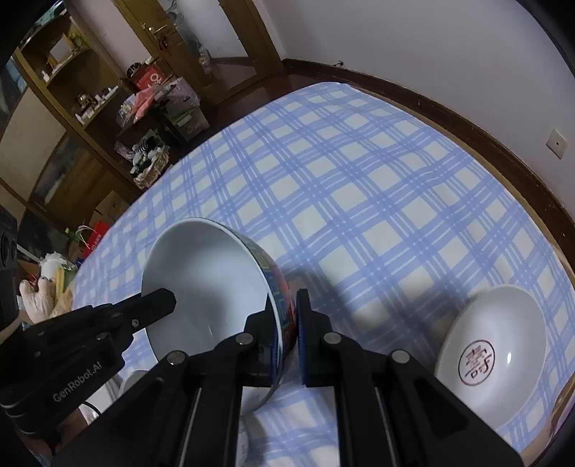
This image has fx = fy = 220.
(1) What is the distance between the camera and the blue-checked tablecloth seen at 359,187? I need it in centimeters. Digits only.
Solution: 23.1
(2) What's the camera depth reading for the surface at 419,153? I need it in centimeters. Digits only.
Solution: 23.3
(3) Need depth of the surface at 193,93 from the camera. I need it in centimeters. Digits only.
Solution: 116.4
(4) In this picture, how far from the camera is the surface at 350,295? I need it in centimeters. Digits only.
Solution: 18.5
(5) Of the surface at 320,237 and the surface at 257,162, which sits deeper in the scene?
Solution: surface at 257,162
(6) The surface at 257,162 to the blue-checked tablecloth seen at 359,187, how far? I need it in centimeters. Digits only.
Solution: 15.4
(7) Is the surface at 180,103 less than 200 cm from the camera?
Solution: Yes.
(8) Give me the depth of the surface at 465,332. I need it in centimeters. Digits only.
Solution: 11.9
